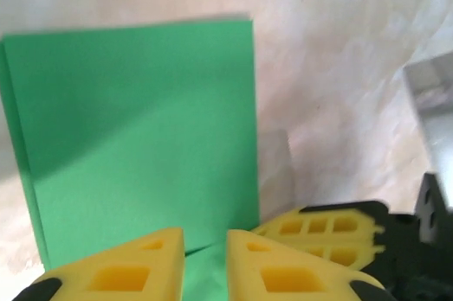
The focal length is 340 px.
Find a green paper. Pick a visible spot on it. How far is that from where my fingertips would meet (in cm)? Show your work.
Where the fingertips would meet: at (206, 244), depth ≈ 9.4 cm
Green paper: at (138, 125), depth ≈ 12.6 cm
Ahead = object depth - fingertip depth = 12.6 - 9.4 = 3.2 cm
Right of the fingertips ≈ -2.5 cm
Down from the fingertips ≈ -3.2 cm
Straight-line distance = √(ahead² + right² + down²) = √(3.2² + (-2.5)² + (-3.2)²) = 5.2 cm
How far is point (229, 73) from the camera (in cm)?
14.4
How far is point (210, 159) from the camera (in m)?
0.147
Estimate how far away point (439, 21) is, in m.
0.226
